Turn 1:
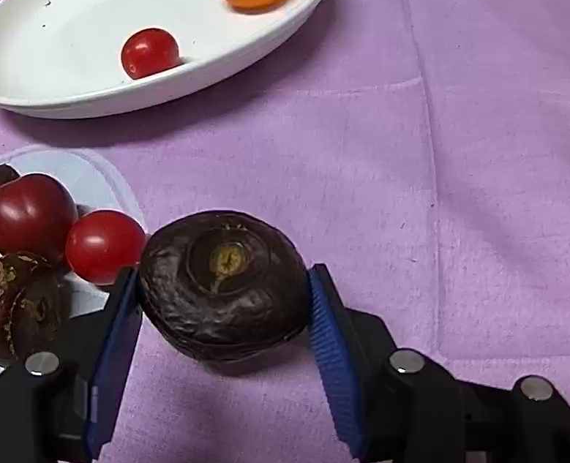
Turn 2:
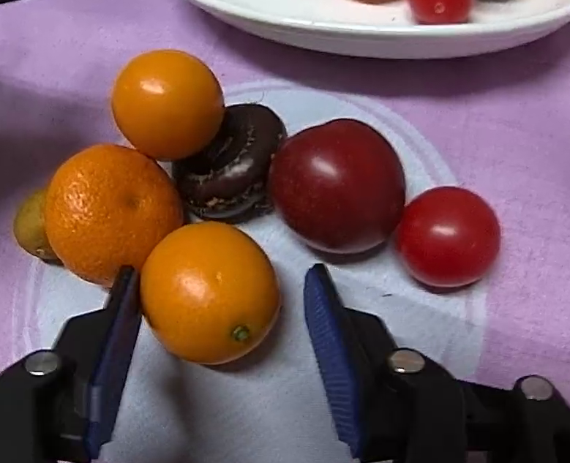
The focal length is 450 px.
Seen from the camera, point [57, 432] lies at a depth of 0.065 m.
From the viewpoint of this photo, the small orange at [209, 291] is 0.105 m away.
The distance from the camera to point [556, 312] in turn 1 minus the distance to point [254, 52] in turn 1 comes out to -0.063 m.
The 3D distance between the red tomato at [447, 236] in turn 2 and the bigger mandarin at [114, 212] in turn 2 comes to 0.092 m.
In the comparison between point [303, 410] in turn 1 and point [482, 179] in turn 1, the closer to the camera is point [303, 410] in turn 1.
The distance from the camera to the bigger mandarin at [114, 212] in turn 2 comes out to 0.120 m.
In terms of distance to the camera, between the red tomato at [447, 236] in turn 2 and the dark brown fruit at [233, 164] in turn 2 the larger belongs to the dark brown fruit.
